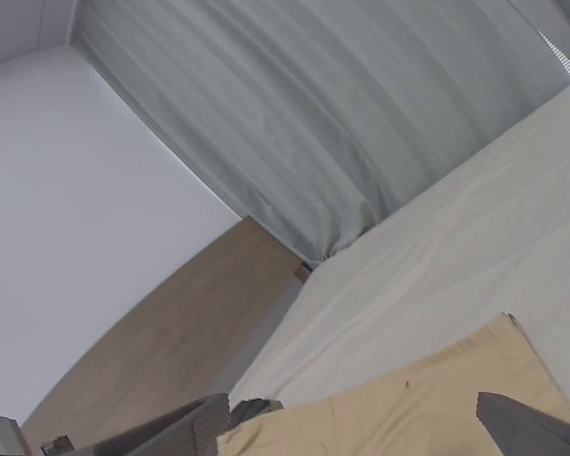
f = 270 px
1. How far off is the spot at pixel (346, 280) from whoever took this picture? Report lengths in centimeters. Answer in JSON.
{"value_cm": 82.2}
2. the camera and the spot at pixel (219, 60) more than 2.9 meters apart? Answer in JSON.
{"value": false}
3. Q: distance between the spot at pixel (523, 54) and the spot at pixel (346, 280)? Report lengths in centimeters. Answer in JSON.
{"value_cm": 95.4}
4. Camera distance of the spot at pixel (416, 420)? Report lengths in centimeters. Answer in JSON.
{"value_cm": 19.8}
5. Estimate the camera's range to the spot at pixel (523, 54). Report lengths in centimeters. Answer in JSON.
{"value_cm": 56.0}
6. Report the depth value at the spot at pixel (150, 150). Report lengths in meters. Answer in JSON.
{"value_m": 1.530}
